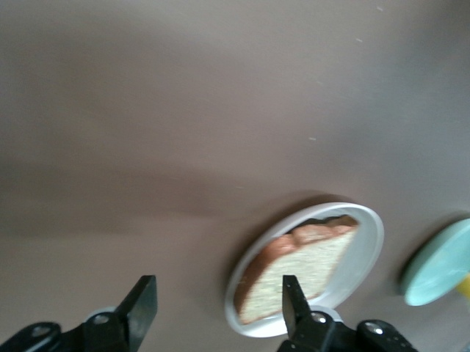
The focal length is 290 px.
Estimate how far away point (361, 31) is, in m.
0.22
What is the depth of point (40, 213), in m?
0.19
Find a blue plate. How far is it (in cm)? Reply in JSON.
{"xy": [439, 267], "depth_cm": 52.7}
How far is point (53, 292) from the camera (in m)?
0.23
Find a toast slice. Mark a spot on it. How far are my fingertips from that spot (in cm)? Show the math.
Where the fingertips would meet: pixel (219, 286), depth ≈ 16.4 cm
Toast slice: pixel (307, 253), depth ≈ 28.6 cm
Ahead = object depth − fingertip depth = 28.6 − 16.4 = 12.2 cm
Right of the fingertips ≈ 8.1 cm
Down from the fingertips ≈ 1.3 cm
Straight-line distance = √(ahead² + right² + down²) = √(12.2² + 8.1² + 1.3²) = 14.7 cm
